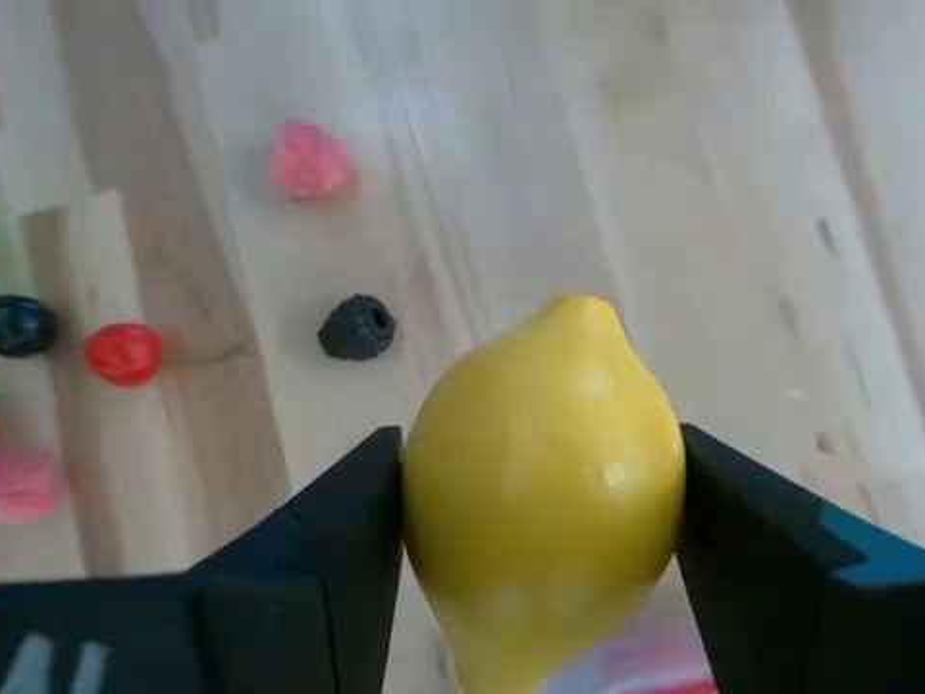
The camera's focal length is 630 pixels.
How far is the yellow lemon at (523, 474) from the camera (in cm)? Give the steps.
Physical size ≈ 4.4 cm
Endpoints: (455, 362), (616, 627)
Size in pixels = √((616 − 455)² + (627 − 362)²) = 310 px
Distance from the camera = focal length × physical size ÷ size in pixels = 630 × 4.4 ÷ 310 = 8.9 cm
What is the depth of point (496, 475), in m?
0.083
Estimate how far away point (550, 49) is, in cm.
23.4
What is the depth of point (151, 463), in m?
0.237
